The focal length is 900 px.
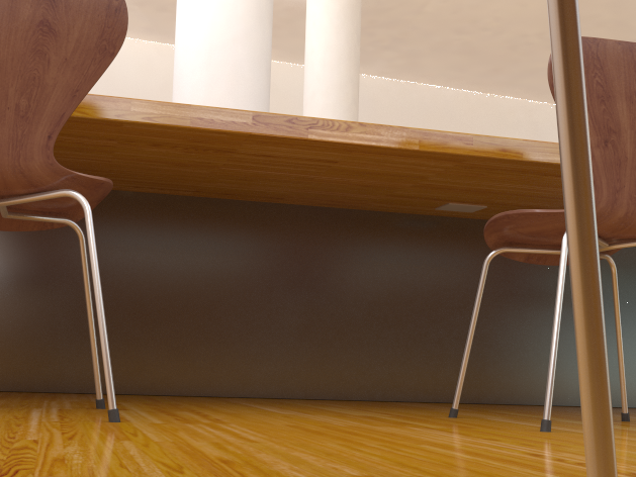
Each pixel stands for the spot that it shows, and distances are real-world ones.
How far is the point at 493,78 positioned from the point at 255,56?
5.33 metres

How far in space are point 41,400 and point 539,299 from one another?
1.56m

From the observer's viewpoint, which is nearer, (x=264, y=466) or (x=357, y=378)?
(x=264, y=466)

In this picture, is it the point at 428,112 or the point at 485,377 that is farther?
the point at 428,112

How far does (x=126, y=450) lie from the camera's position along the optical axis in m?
0.93

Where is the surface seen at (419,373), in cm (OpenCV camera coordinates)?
(30, 40, 264)

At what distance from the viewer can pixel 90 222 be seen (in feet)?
4.58

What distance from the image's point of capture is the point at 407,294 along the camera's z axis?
8.73 feet

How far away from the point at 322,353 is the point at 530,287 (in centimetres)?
70

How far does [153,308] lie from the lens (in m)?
2.44

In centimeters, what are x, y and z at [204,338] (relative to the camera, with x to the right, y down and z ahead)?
(-31, 28, 247)

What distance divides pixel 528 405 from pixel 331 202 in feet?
2.84

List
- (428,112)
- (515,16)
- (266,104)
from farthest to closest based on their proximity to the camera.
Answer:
(428,112)
(515,16)
(266,104)

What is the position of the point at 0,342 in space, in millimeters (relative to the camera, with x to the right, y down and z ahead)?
(-835, 272, 2312)

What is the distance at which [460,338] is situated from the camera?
8.83 feet

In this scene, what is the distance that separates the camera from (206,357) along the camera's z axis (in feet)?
8.08

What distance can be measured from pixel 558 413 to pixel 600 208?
2.53 ft

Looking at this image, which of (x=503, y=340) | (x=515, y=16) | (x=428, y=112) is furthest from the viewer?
(x=428, y=112)

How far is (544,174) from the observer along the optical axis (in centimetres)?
212

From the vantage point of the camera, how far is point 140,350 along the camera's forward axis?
2413 mm

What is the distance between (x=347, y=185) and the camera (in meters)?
2.31

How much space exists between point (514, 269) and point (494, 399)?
0.40m

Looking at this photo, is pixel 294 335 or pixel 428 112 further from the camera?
pixel 428 112
